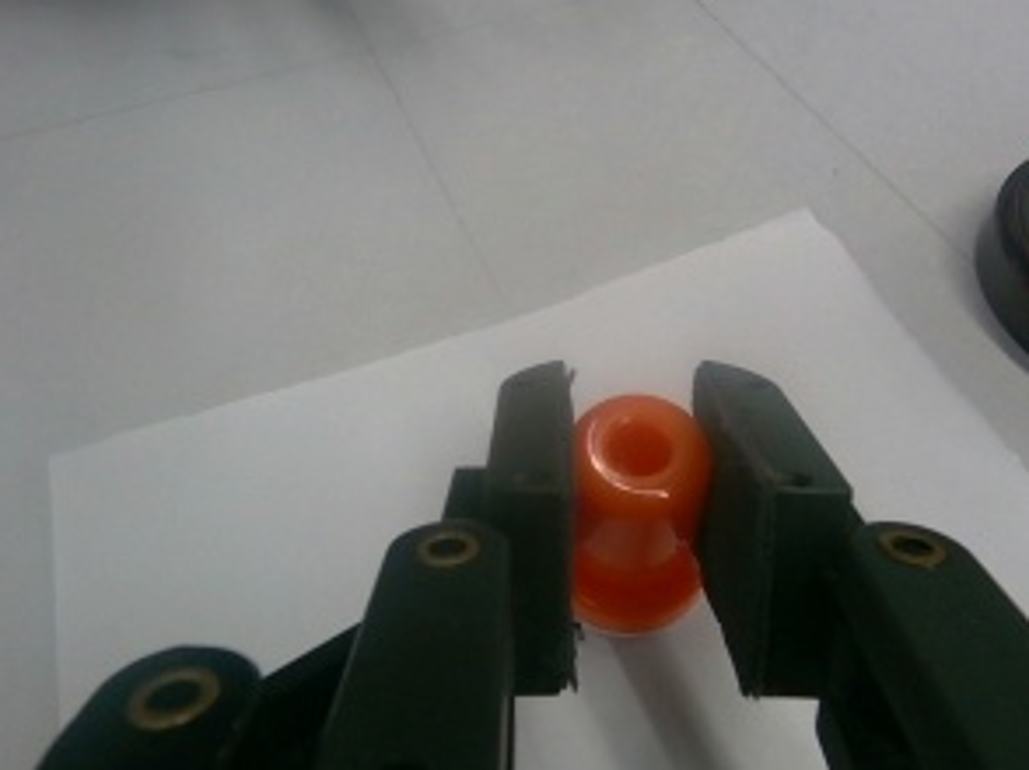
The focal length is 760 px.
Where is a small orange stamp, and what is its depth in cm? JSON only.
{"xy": [638, 502], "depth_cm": 9.0}
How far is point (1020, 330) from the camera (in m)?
0.140
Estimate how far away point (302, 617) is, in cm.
11.4
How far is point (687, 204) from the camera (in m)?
0.166
